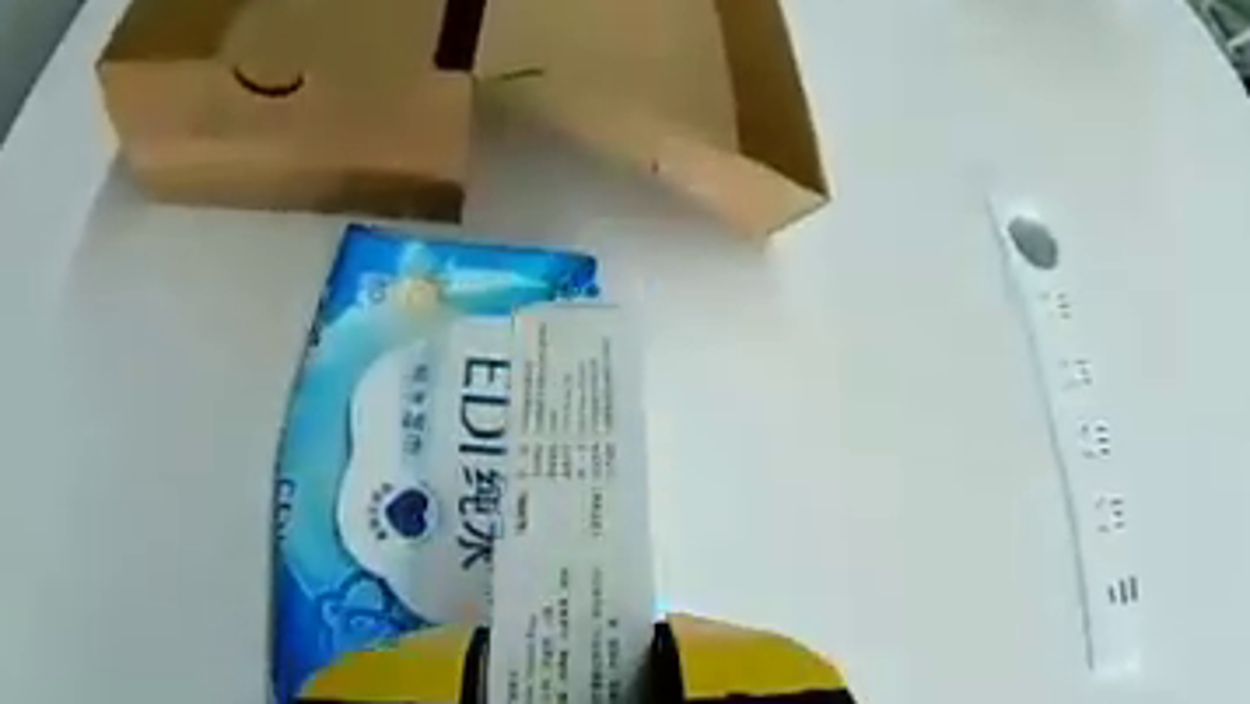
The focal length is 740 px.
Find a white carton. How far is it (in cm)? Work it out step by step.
Location: (575, 597)
Edge pixels: (491, 598), (653, 598)
Size in the image = 653 - 491 = 162 px
Physical size ≈ 2.7 cm
Depth = focal length * physical size / size in the image = 740 * 2.7 / 162 = 12.3 cm
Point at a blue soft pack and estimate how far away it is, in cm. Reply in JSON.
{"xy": [418, 527], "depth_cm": 22.4}
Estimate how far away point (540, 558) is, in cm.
12.1
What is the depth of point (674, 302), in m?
0.324
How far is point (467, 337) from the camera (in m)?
0.262
